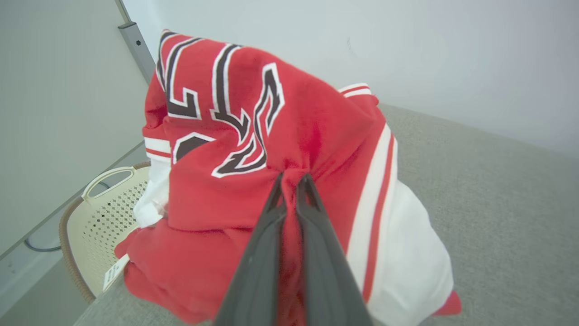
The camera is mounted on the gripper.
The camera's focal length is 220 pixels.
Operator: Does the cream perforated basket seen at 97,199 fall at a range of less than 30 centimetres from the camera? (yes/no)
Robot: No
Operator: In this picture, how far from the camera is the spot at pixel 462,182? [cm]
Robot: 22.1 centimetres
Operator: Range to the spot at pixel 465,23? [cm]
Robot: 30.8 centimetres
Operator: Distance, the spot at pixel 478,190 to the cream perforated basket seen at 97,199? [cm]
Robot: 72.1 centimetres
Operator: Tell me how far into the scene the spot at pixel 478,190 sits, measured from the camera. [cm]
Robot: 21.4 centimetres
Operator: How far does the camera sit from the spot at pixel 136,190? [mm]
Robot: 551 millimetres
